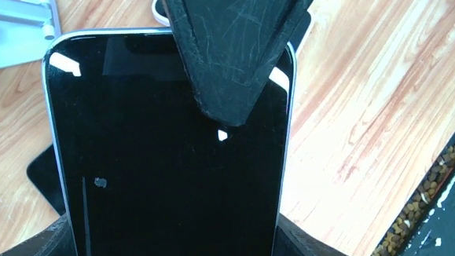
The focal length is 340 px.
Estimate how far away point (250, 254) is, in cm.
11.6
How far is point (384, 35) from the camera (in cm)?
33.5
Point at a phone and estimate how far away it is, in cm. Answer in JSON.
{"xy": [169, 177], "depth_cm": 10.2}
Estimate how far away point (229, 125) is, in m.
0.098
